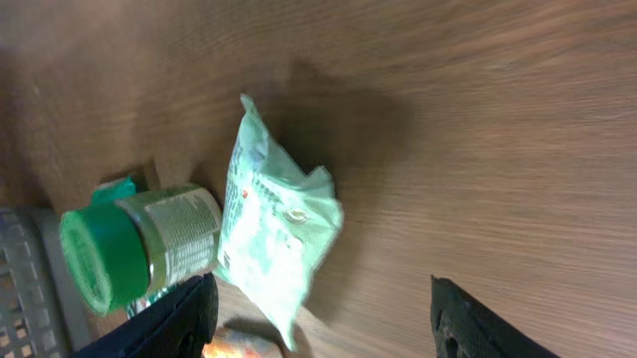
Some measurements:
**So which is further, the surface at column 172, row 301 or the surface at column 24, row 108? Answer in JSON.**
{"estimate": "surface at column 24, row 108"}

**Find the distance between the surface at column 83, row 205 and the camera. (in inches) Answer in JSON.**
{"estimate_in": 16.7}

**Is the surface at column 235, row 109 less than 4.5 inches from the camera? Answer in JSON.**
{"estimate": false}

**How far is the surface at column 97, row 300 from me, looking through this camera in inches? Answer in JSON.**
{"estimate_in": 7.6}

